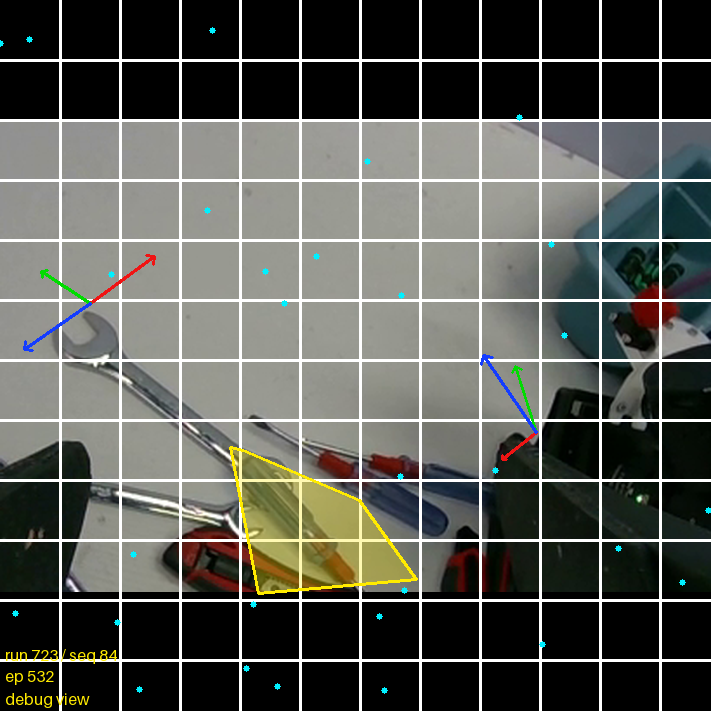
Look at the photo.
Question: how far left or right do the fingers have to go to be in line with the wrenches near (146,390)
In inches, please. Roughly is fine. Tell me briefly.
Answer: Something like 4 inches left.

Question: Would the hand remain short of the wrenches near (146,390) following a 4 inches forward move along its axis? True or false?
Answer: true

